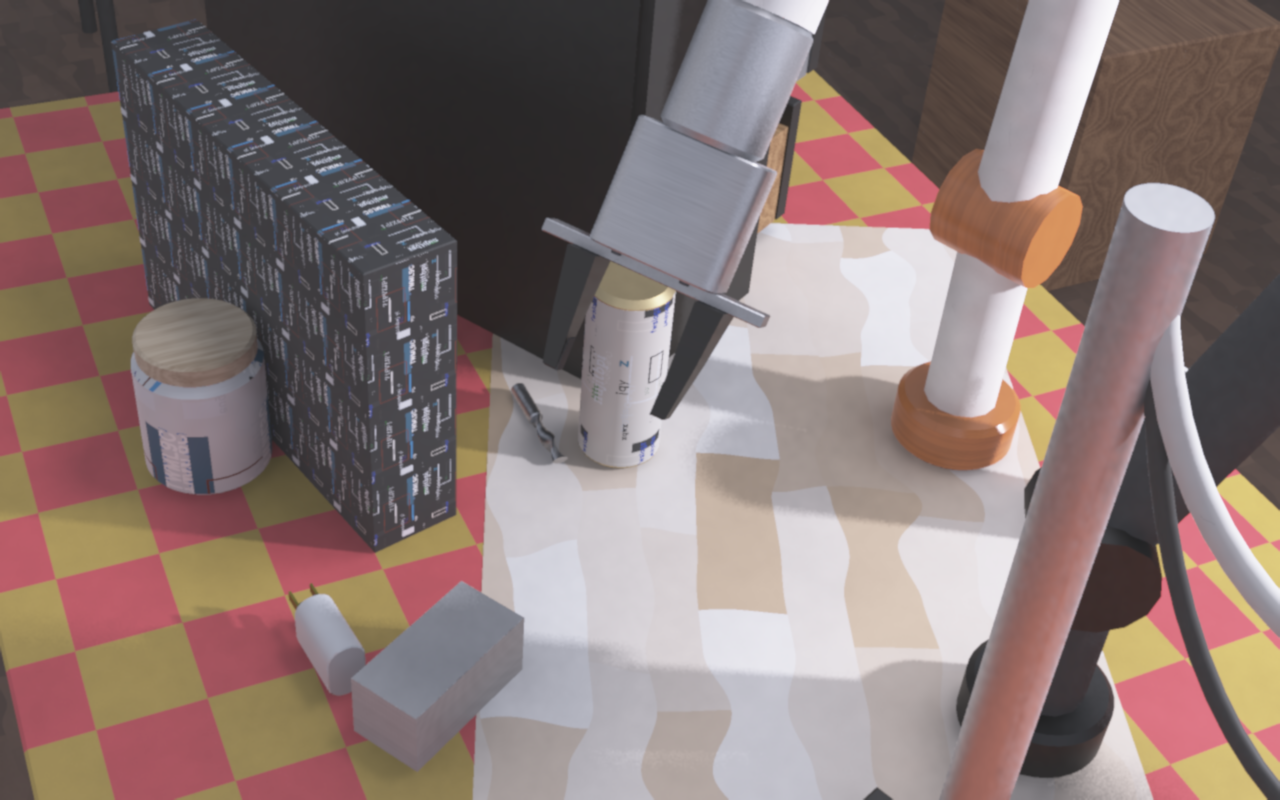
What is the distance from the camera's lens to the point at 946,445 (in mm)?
1064

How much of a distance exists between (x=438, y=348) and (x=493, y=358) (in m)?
0.215

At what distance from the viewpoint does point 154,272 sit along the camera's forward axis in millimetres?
1119

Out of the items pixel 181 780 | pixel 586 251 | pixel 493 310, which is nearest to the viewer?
pixel 586 251

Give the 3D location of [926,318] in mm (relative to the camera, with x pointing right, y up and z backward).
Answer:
(211, 60, -1209)

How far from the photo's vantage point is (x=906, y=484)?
41.97 inches

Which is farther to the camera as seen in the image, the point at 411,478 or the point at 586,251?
the point at 411,478

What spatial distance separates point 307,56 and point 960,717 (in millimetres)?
618

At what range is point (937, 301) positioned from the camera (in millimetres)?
1227

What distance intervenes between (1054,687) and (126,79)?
2.175ft

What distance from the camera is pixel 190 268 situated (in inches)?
41.68

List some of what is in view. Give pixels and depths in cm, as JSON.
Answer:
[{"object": "can", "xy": [624, 368], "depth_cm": 100.0}, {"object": "block", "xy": [437, 675], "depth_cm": 85.9}]

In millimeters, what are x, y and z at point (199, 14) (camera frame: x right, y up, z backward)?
(-869, 760, -3242)

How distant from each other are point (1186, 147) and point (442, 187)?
1850 millimetres

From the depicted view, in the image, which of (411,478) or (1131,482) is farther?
(411,478)

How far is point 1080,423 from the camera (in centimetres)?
60.1

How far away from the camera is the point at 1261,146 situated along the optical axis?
3.147 meters

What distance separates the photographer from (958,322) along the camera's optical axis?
102.9 cm
